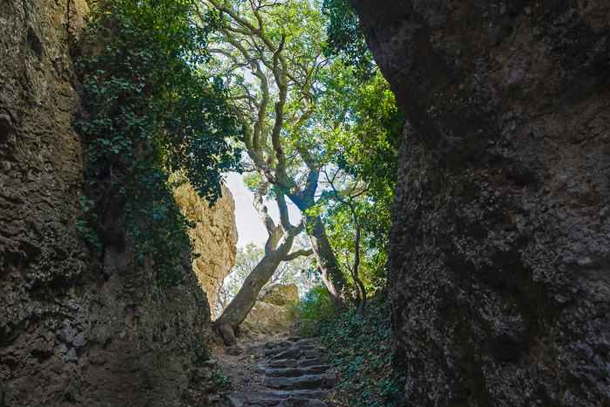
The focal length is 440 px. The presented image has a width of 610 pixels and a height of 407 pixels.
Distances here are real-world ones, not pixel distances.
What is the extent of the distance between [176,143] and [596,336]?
550cm

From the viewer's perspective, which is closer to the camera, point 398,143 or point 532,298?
point 532,298

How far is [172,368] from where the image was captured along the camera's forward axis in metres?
5.99

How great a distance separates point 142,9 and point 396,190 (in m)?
4.28

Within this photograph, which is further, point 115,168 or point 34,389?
point 115,168

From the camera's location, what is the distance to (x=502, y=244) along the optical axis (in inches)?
136

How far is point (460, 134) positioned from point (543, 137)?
30.5 inches

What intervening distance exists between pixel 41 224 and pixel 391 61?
3.82 m

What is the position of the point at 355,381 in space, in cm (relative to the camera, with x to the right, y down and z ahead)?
(78, 275, 679)

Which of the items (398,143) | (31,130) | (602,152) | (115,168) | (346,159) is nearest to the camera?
(602,152)

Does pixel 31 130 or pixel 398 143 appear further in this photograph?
pixel 398 143

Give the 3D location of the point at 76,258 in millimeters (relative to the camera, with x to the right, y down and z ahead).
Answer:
(-2460, 599, 4787)

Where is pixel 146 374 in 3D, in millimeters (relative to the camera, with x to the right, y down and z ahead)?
(-1935, 2088, 5404)

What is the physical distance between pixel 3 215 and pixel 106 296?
5.28 feet

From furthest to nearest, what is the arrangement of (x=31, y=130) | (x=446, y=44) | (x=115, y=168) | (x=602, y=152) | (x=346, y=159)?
(x=346, y=159), (x=115, y=168), (x=31, y=130), (x=446, y=44), (x=602, y=152)

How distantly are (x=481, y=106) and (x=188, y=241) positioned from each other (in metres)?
4.49

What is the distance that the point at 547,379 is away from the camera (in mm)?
3128

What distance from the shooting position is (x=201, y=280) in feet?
43.5

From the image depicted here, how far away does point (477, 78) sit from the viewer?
3602 millimetres

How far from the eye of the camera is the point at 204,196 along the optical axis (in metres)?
7.16

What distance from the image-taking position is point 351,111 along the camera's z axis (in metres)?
9.31

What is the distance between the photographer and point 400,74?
14.6 feet

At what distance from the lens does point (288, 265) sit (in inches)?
904
